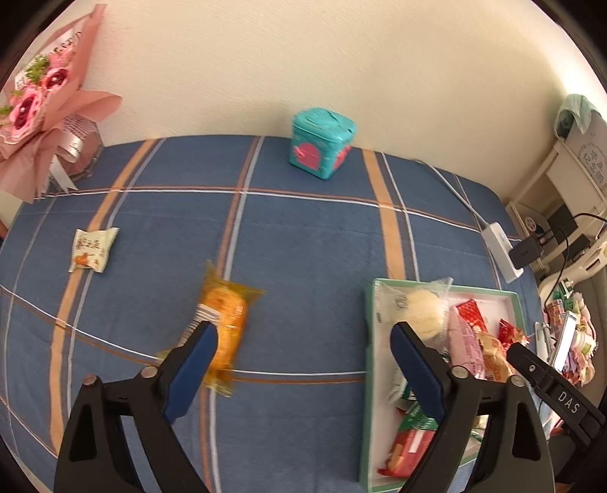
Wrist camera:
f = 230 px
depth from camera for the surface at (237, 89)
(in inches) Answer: roughly 12.0 inches
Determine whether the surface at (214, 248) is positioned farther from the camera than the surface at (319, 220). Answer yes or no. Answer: no
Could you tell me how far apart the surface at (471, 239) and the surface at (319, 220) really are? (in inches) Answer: roughly 11.2 inches
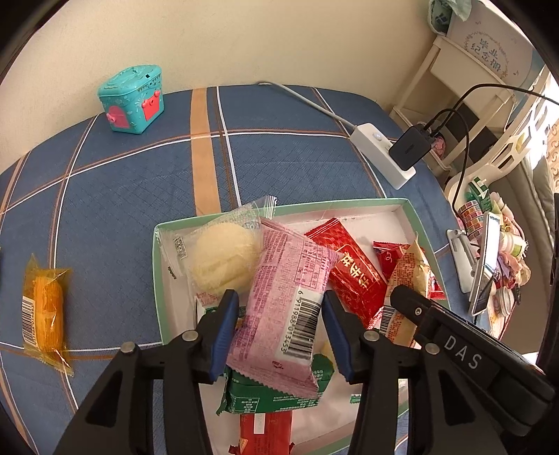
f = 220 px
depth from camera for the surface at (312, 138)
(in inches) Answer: roughly 11.2 inches
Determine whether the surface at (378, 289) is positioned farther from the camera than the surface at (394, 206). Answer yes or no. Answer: no
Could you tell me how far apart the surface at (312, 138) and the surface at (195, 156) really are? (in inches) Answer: roughly 6.5 inches
